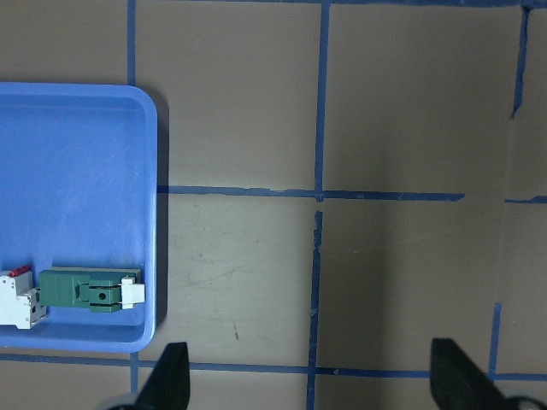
Operator: Let me know the depth of pixel (73, 120). I need it in cm. Leave out the unit.
Robot: 47.6
Operator: How far does the camera sit from pixel (332, 178), in cm? Leave out the unit.
Robot: 49.8
Operator: the depth at pixel (119, 34), in cm? Leave out the unit.
Robot: 47.1
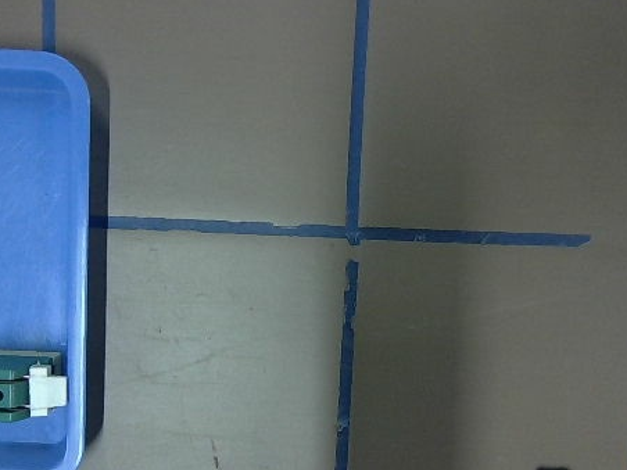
Operator: Let me know the depth of pixel (430, 275). I need it in cm. Leave out the unit.
Robot: 50.6
Operator: How far does the camera sit from pixel (476, 258), in cm? Leave out the unit.
Robot: 50.6
Operator: the depth at pixel (512, 340), in cm? Leave out the unit.
Robot: 51.7
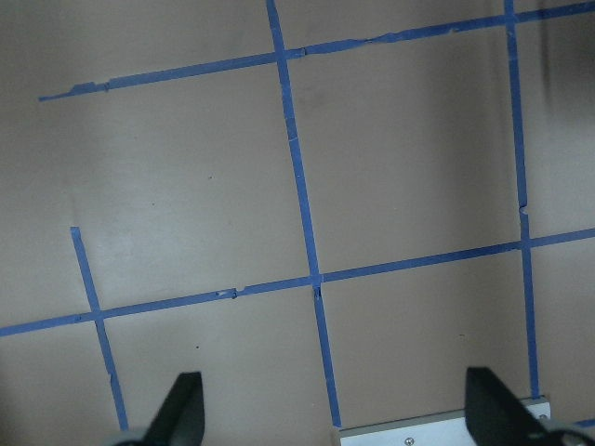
Operator: Let me know the depth of pixel (120, 410). I need it in cm. Leave out the unit.
Robot: 50.3
Operator: How far does the camera sit from pixel (325, 276), in cm? Leave out the unit.
Robot: 48.3
Operator: the depth at pixel (228, 379), in cm? Leave out the unit.
Robot: 50.2
